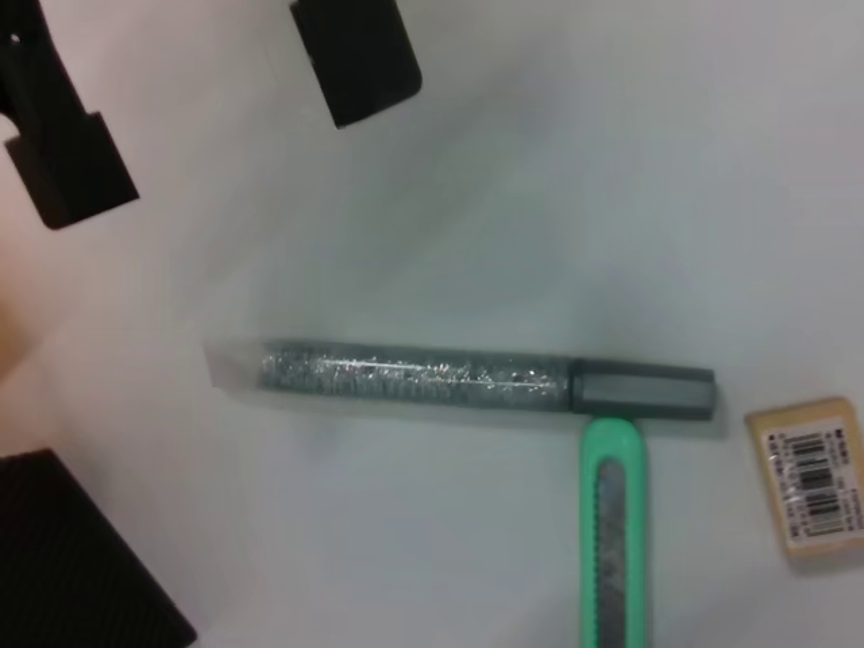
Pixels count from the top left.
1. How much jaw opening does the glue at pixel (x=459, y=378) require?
About 1.4 cm.
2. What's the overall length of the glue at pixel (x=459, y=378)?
About 13.5 cm.
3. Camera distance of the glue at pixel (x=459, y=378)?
About 20.4 cm.
